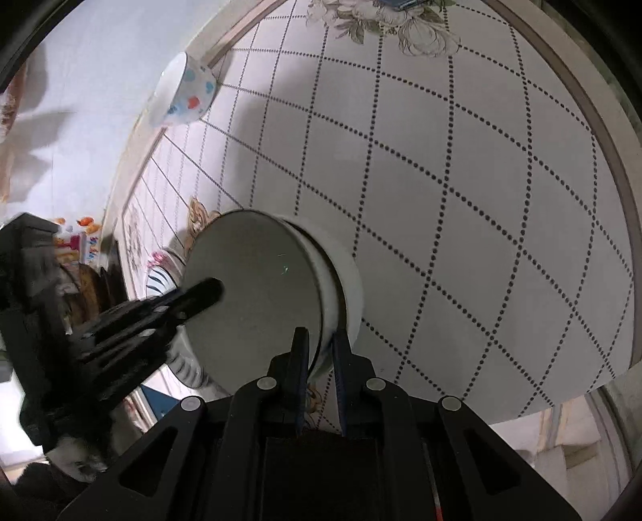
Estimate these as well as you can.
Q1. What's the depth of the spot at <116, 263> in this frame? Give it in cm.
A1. It's about 62.3 cm away.

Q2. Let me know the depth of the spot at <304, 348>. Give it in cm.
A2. 10.0 cm from the camera.

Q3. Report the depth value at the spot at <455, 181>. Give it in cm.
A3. Around 13.4 cm.

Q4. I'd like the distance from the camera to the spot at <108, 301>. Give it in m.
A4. 0.555 m.

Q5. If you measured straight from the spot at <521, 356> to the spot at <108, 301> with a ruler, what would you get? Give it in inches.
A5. 35.3 in

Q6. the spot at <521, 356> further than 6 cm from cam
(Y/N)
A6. Y

